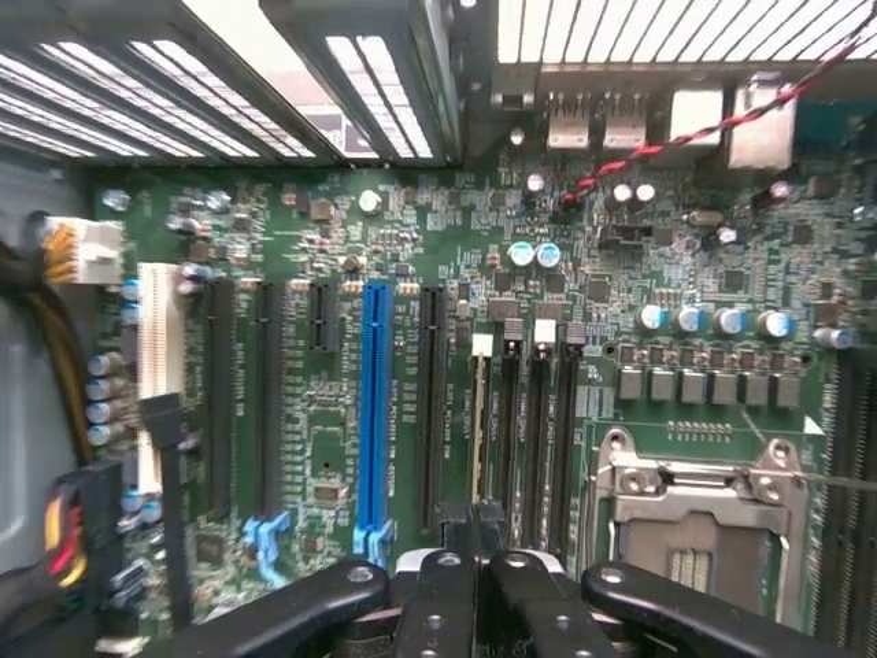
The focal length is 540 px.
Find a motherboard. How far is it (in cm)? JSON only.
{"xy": [393, 348], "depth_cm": 20.1}
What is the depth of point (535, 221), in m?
0.193
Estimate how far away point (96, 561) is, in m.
0.201
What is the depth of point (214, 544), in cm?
21.4
